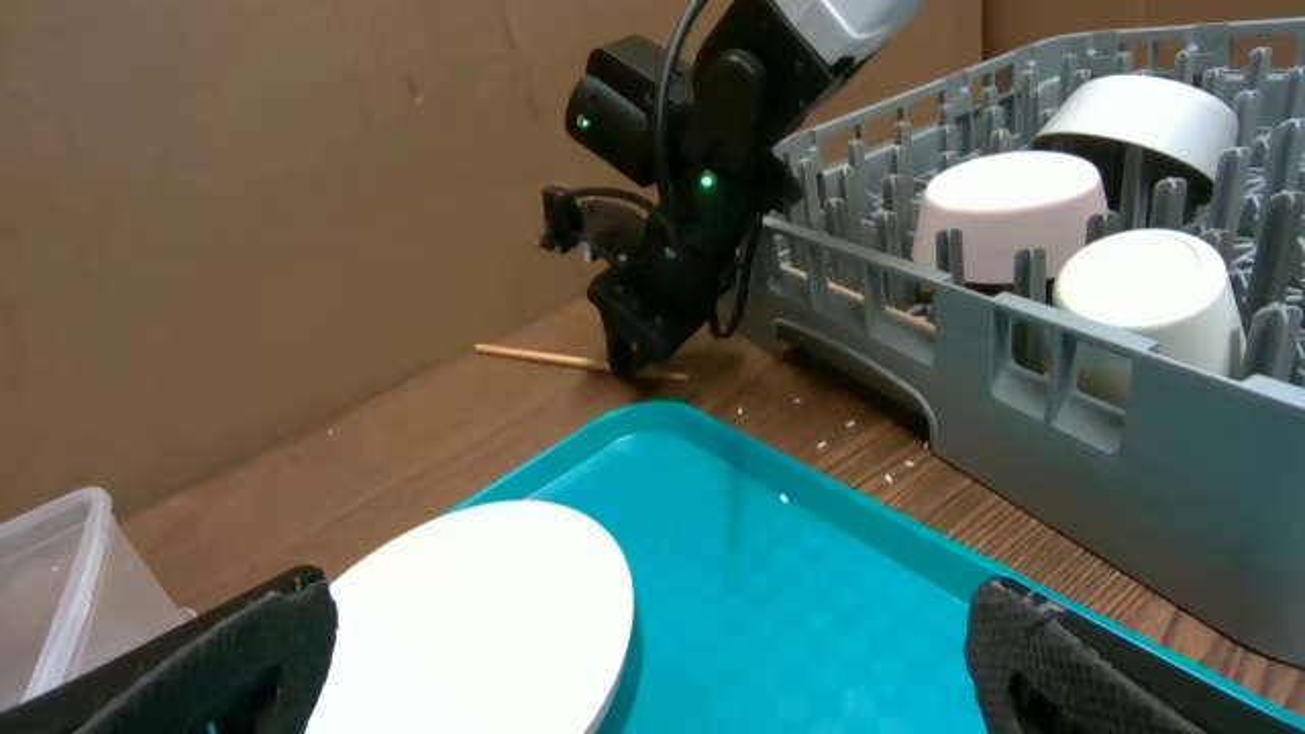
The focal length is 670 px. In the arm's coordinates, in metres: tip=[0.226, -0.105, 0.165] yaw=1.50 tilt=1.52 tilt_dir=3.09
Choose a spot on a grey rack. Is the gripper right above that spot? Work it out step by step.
Grey rack: at (1163, 476)
Going straight down, the gripper lands: below the picture
Offset right in the picture ≈ 0.167 m
Offset up in the picture ≈ 0.130 m
Picture right, in the arm's axes = (cos(yaw), sin(yaw)) = (cos(1.50), sin(1.50)) = (0.071, 0.997)
Picture up, in the arm's axes = (-sin(yaw), cos(yaw)) = (-0.997, 0.071)
Move = offset right · picture right + offset up · picture up = 0.167 · (0.071, 0.997) + 0.130 · (-0.997, 0.071) = (-0.118, 0.176) m
Goal = tip + move = (0.226, -0.105) + (-0.118, 0.176) = (0.108, 0.071) m
Length of the move = √((-0.118)² + 0.176²) = 0.212 m
Lined up (within 0.02 m)? 0.212 ≥ 0.02, so no
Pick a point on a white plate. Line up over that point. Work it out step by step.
White plate: at (486, 604)
Going straight down, the gripper lands: below the picture
Offset right in the picture ≈ -0.128 m
Offset up in the picture ≈ 0.165 m
Picture right, in the arm's axes = (cos(yaw), sin(yaw)) = (cos(1.50), sin(1.50)) = (0.071, 0.997)
Picture up, in the arm's axes = (-sin(yaw), cos(yaw)) = (-0.997, 0.071)
Move = offset right · picture right + offset up · picture up = -0.128 · (0.071, 0.997) + 0.165 · (-0.997, 0.071) = (-0.174, -0.116) m
Goal = tip + move = (0.226, -0.105) + (-0.174, -0.116) = (0.052, -0.221) m
Length of the move = √((-0.174)² + (-0.116)²) = 0.209 m
Lined up to begin with (within 0.02 m)? 0.209 ≥ 0.02, so no
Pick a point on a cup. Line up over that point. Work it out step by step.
Cup: at (1022, 200)
Going straight down, the gripper lands: below the picture
Offset right in the picture ≈ 0.194 m
Offset up in the picture ≈ 0.301 m
Picture right, in the arm's axes = (cos(yaw), sin(yaw)) = (cos(1.50), sin(1.50)) = (0.071, 0.997)
Picture up, in the arm's axes = (-sin(yaw), cos(yaw)) = (-0.997, 0.071)
Move = offset right · picture right + offset up · picture up = 0.194 · (0.071, 0.997) + 0.301 · (-0.997, 0.071) = (-0.286, 0.215) m
Goal = tip + move = (0.226, -0.105) + (-0.286, 0.215) = (-0.060, 0.110) m
Length of the move = √((-0.286)² + 0.215²) = 0.358 m
Lined up to begin with (within 0.02 m)? 0.358 ≥ 0.02, so no
